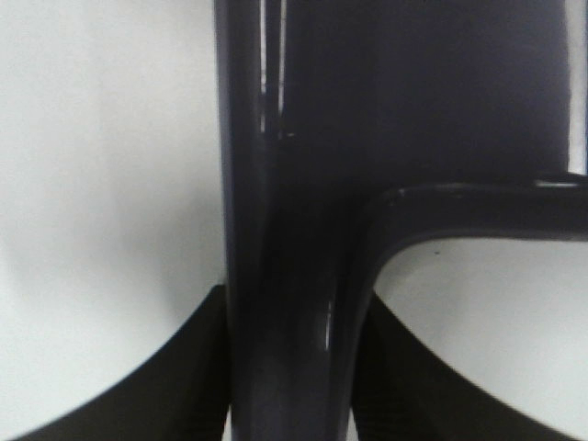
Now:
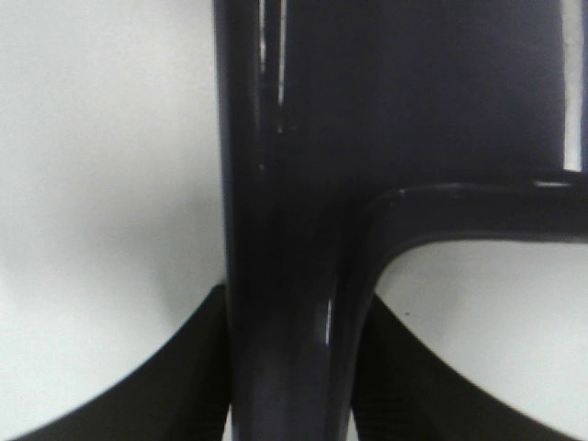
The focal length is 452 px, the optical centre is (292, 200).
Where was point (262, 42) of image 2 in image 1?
moved
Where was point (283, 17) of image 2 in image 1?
moved
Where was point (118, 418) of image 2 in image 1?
on the gripper
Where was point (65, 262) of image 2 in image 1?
[75, 190]
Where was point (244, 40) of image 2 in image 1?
moved
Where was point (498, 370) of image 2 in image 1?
[530, 320]
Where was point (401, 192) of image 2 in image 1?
moved
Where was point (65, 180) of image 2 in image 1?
[76, 97]
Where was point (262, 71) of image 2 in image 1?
moved
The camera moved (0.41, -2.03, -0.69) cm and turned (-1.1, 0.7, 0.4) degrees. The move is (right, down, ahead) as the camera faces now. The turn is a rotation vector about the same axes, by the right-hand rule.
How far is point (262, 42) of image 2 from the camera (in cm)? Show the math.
Same point in image 1: it moved, so can't triangulate
Estimated depth: about 9.7 cm
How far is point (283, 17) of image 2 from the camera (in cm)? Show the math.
Same point in image 1: it moved, so can't triangulate
Estimated depth: about 9.6 cm
